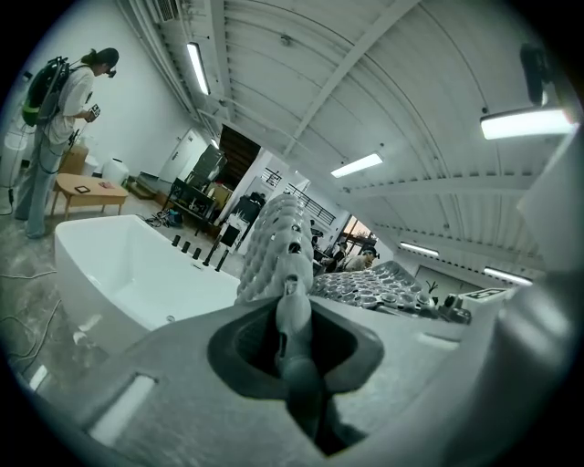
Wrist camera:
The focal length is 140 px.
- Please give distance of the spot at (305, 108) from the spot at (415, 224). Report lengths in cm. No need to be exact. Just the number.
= 346
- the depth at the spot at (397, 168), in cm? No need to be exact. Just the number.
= 175
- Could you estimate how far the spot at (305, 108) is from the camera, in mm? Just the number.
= 1692
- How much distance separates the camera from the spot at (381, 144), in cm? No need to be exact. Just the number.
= 156
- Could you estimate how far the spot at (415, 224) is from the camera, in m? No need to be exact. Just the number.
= 2.69
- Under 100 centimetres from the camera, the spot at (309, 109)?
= no
